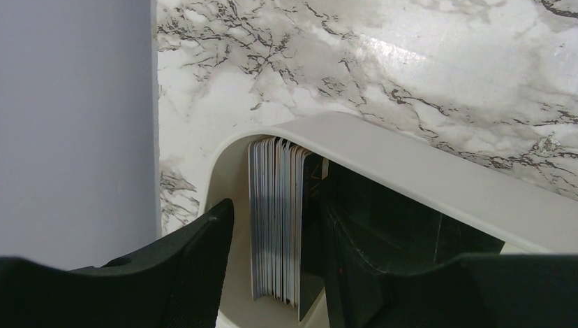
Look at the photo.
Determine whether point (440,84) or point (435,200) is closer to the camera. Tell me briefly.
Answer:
Of point (440,84) and point (435,200), the camera is closer to point (435,200).
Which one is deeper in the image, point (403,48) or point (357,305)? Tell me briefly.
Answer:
Between point (357,305) and point (403,48), the object deeper in the scene is point (403,48).
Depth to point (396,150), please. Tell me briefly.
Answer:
Seen from the camera, point (396,150) lies at a depth of 5.7 inches.
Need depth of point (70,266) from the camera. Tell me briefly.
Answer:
The range from the camera to point (70,266) is 10.2 inches.
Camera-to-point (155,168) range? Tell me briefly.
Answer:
In camera coordinates, point (155,168) has a depth of 11.1 inches.
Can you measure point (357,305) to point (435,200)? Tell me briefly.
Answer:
Point (357,305) and point (435,200) sit about 2.1 inches from each other.
